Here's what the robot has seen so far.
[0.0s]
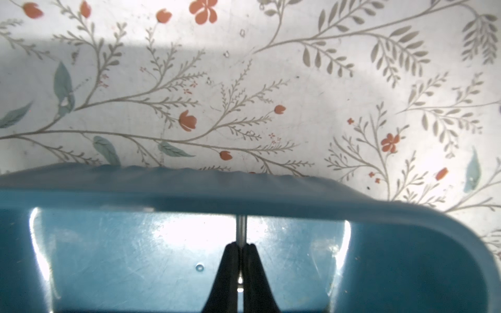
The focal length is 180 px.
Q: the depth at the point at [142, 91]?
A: 10.9 centimetres
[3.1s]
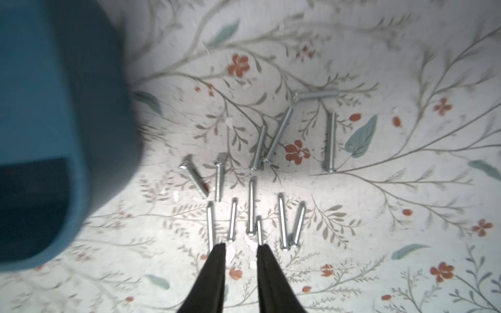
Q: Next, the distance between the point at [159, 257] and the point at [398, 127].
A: 22.6 centimetres
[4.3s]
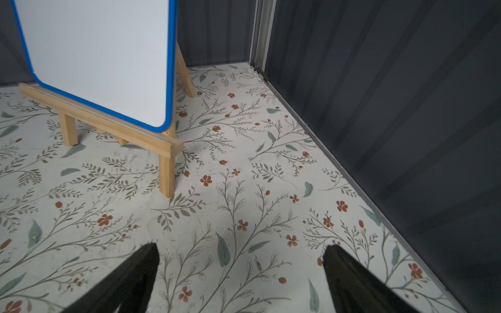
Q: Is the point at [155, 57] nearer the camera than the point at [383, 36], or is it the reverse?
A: The point at [155, 57]
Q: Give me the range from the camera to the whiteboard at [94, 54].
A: 18.5 centimetres
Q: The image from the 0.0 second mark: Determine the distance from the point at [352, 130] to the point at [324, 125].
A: 2.0 centimetres
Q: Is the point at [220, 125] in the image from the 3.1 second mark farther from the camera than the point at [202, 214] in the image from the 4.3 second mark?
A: No
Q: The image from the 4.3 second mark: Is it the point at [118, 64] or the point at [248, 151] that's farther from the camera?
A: The point at [248, 151]
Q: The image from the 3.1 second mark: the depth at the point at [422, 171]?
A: 14.0 centimetres
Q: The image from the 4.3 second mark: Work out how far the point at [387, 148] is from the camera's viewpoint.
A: 27.0 centimetres
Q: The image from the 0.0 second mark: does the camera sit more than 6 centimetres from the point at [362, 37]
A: Yes
